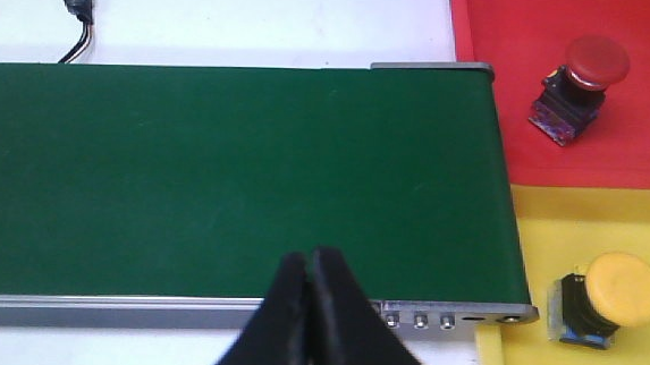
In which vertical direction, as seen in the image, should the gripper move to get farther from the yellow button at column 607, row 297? up
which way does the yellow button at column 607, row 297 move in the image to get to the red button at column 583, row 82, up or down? up
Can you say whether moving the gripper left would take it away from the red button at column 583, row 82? yes
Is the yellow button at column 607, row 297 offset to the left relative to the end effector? no
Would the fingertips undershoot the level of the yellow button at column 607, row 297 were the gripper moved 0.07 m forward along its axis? yes
